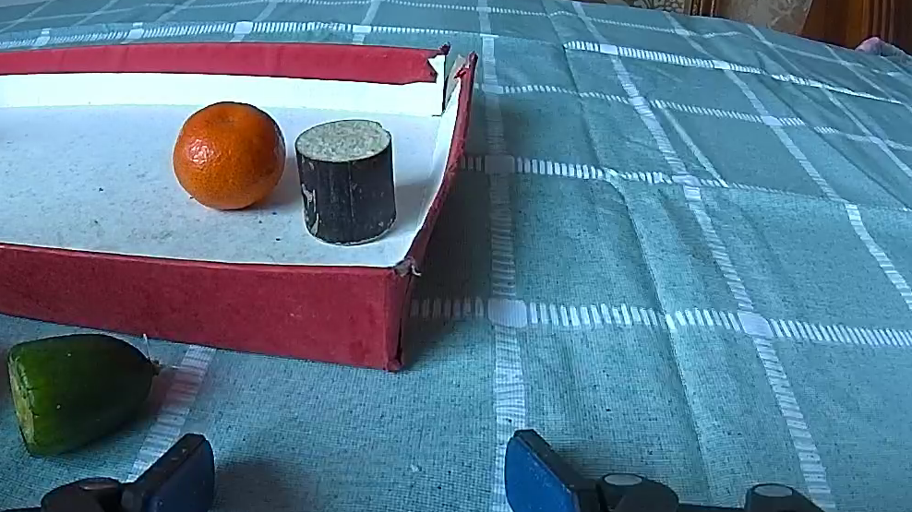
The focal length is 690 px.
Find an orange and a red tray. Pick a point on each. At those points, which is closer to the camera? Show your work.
Orange: pixel (231, 149), depth ≈ 25.0 cm
Red tray: pixel (46, 204), depth ≈ 27.5 cm
Depths: 25.0 < 27.5
Closer to the camera: orange
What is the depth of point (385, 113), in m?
0.340
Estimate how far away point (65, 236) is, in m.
0.256
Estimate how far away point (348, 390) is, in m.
0.191
